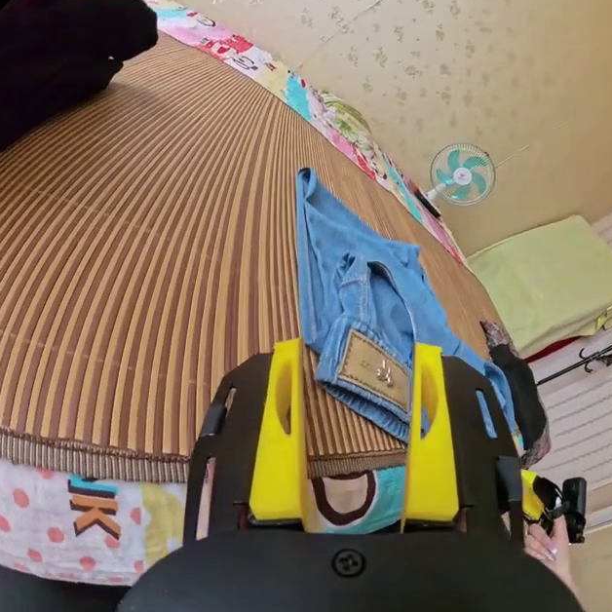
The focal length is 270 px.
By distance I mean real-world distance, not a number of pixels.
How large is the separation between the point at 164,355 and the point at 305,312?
0.440 feet

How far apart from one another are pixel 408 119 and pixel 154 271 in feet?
5.605

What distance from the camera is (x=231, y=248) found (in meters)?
0.250

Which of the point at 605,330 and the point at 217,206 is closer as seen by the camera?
the point at 217,206

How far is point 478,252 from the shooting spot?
2131 millimetres

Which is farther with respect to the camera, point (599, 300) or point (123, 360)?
point (599, 300)

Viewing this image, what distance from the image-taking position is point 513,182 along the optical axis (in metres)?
1.577

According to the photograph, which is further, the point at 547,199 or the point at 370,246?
the point at 547,199

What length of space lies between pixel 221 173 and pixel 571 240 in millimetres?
2642

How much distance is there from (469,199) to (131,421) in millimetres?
1753

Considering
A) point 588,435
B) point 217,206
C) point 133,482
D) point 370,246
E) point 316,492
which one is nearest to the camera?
point 133,482

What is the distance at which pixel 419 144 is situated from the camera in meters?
1.461

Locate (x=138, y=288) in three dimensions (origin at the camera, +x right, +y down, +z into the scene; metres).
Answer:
(-0.113, -0.014, 0.172)

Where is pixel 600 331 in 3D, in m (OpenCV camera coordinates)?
(2.379, 0.105, 1.388)

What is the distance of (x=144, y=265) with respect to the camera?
18.4cm

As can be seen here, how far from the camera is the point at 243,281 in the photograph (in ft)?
0.776

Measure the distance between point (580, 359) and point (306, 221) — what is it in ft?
8.211

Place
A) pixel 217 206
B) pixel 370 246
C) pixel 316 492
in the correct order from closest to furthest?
pixel 316 492, pixel 217 206, pixel 370 246

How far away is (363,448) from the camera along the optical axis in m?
0.203

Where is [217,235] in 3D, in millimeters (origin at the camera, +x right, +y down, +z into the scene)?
(-82, -65, 250)

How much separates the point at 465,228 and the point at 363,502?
2.286 m

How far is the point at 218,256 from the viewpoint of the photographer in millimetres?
235

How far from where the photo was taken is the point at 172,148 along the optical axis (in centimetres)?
28.0
